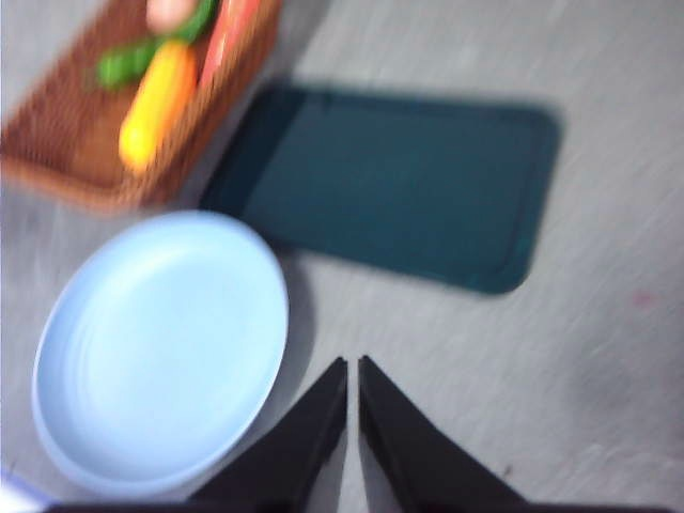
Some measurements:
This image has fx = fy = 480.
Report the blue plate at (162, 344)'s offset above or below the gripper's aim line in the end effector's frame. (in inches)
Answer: down by 4.9 inches
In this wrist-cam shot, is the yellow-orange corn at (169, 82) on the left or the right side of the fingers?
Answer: left
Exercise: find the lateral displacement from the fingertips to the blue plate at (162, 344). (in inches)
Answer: left by 5.6 inches
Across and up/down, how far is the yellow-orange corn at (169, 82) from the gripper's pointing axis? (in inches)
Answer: left by 6.4 inches; up by 2.3 inches
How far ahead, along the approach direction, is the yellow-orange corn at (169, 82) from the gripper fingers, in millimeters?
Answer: about 358 millimeters
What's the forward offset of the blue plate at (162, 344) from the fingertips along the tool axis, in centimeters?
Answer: about 21.3 centimeters
